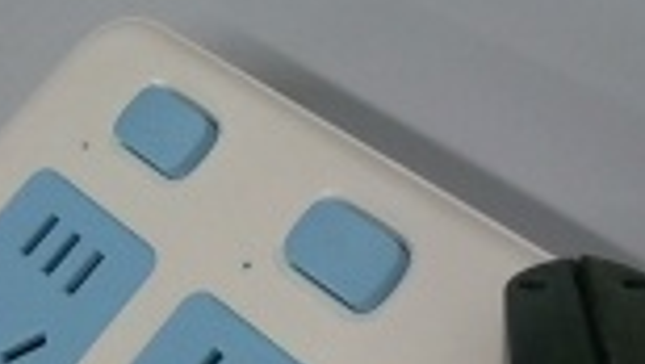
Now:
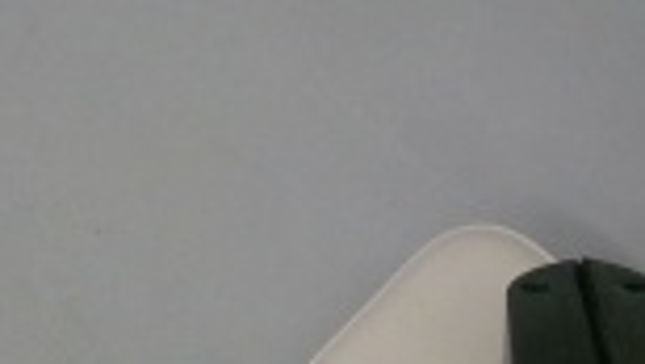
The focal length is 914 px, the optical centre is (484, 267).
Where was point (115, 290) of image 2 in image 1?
out of view
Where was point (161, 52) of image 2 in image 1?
out of view
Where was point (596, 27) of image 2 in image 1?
out of view
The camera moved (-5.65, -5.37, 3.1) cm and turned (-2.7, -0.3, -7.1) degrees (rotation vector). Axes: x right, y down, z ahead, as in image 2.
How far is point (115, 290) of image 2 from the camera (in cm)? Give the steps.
In image 1: out of view, so can't triangulate
Depth by eye: about 17.2 cm
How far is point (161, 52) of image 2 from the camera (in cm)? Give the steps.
In image 1: out of view, so can't triangulate
Depth by eye: about 19.3 cm
